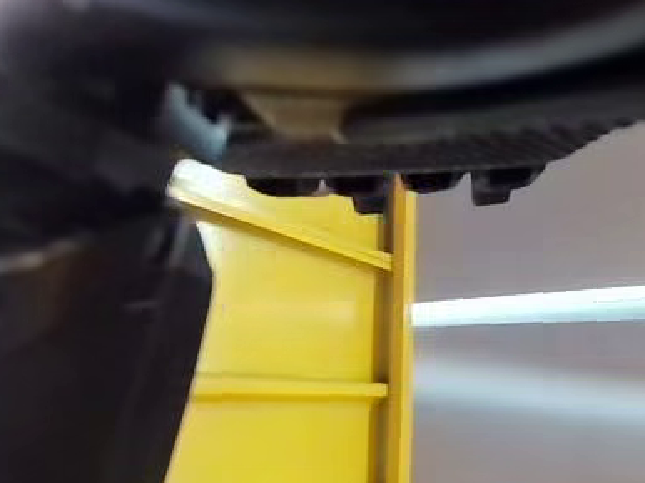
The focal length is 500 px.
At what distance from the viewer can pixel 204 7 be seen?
5.1cm

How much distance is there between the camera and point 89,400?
5.6cm

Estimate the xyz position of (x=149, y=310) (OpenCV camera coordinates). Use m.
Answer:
(-0.021, 0.009, 0.063)

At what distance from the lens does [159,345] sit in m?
0.065

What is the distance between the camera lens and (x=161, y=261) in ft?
0.209

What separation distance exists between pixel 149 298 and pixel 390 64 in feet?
0.127

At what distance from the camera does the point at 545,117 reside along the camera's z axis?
60 millimetres

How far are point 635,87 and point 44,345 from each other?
6.9 cm

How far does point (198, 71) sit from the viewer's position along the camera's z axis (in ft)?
0.180

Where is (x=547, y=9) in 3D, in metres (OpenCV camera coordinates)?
(0.021, -0.022, 0.050)

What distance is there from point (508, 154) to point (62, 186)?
0.056 m

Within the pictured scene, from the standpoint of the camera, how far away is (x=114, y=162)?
58 millimetres

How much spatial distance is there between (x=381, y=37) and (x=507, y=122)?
19 millimetres

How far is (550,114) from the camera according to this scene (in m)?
0.059

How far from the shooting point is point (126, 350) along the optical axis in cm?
6.0

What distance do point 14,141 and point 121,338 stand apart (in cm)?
2.4

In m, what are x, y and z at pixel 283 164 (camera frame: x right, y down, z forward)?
(-0.005, -0.010, 0.070)

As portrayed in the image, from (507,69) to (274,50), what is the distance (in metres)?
0.024
